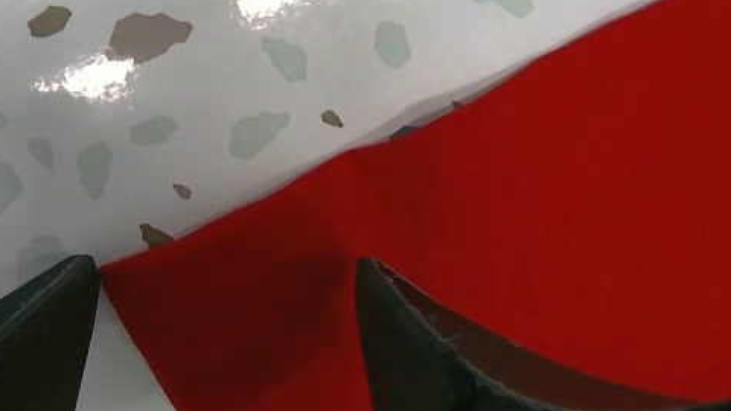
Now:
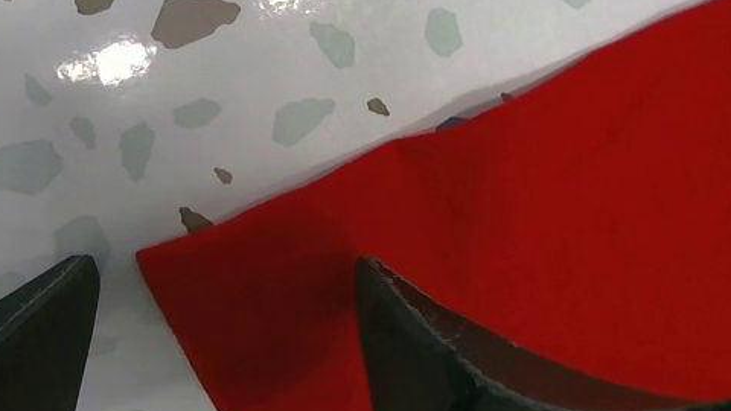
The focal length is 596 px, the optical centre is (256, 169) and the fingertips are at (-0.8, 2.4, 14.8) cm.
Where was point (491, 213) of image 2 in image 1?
[447, 219]
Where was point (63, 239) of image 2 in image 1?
[24, 260]
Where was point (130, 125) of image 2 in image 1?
[87, 144]
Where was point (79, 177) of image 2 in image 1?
[39, 197]
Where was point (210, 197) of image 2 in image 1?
[170, 212]
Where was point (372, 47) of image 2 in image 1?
[323, 61]
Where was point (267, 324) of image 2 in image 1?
[233, 336]
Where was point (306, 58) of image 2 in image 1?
[260, 73]
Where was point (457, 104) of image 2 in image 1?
[409, 113]
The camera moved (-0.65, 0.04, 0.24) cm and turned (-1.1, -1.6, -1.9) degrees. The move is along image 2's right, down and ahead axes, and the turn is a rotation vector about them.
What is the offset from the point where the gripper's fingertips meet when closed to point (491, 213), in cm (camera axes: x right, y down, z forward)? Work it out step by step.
Match in image 1: (447, 219)
Lens distortion: small
Without the rotation = (447, 219) rotated by (1.1, 1.6, 1.9) degrees = (464, 215)
Shift in x = 464 − 491 = -27 px
Pixels from centre = 464 − 256 = 208 px
Depth = (focal length × move right − pixels from centre × move ahead) ÷ shift = (596 × (-0.65) − 208 × 0.24) ÷ (-27) = (-387.4 − 49.92) ÷ (-27) = -437.32 ÷ (-27) = 16.2 cm
Right of the camera = (x − centre x) × depth ÷ focal length = (491 − 256) × 16.2 ÷ 596 = 6.4 cm
Down from the camera = (y − centre y) × depth ÷ focal length = (213 − 169) × 16.2 ÷ 596 = 1.2 cm
From the fingertips = (right, down, depth) − fingertips = (6.4, 1.2, 16.2) − (-0.8, 2.4, 14.8) = (7.2, -1.2, 1.4) cm
Would the fingertips close on that exact spot? no
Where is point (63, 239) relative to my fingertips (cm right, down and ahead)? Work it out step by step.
Match in image 1: (24, 260)
Lens distortion: small
Without the rotation = (24, 260) rotated by (1.1, 1.6, 1.9) degrees = (41, 240)
Shift in x = 41 − 63 = -22 px
Pixels from centre = 41 − 256 = -215 px
Depth = (focal length × move right − pixels from centre × move ahead) ÷ shift = (596 × (-0.65) − (-215) × 0.24) ÷ (-22) = (-387.4 − (-51.6)) ÷ (-22) = -335.8 ÷ (-22) = 15.3 cm
Right of the camera = (x − centre x) × depth ÷ focal length = (63 − 256) × 15.3 ÷ 596 = -5.0 cm
Down from the camera = (y − centre y) × depth ÷ focal length = (239 − 169) × 15.3 ÷ 596 = 1.8 cm
From the fingertips = (right, down, depth) − fingertips = (-5.0, 1.8, 15.3) − (-0.8, 2.4, 14.8) = (-4.2, -0.6, 0.5) cm
Would the fingertips close on that exact spot? maybe
